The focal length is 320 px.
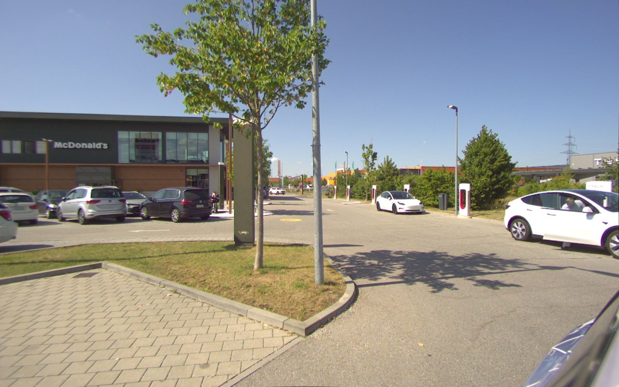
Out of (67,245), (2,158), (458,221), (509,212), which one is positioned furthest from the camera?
(2,158)

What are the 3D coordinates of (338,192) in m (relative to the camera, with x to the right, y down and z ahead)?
(5.69, 0.46, 55.56)

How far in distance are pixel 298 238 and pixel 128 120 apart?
33.9 metres

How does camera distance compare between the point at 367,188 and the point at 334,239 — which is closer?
the point at 334,239

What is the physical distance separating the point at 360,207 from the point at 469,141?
950 cm

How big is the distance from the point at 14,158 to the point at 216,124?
4271 centimetres

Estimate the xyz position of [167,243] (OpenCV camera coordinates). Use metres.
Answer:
(-3.65, 1.36, 8.48)

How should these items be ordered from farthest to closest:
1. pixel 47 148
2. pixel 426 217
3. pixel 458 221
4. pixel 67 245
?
pixel 47 148 > pixel 426 217 > pixel 458 221 > pixel 67 245

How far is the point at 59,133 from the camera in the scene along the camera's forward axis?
36.2 metres

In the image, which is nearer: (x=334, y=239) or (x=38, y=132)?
(x=334, y=239)

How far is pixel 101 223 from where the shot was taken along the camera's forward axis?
14253 mm

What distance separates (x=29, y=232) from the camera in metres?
11.4

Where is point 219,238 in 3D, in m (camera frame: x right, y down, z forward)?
(-2.58, 1.42, 9.64)

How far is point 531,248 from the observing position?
854cm

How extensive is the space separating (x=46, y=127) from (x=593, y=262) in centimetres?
4657

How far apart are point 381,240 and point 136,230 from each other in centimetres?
876

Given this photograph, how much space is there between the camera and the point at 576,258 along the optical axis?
24.6 feet

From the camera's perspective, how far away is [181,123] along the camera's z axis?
123ft

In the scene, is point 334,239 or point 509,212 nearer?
point 334,239

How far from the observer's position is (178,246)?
7897mm

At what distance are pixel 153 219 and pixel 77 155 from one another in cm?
2775

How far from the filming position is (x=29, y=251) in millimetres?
7479

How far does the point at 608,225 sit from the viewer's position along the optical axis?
311 inches
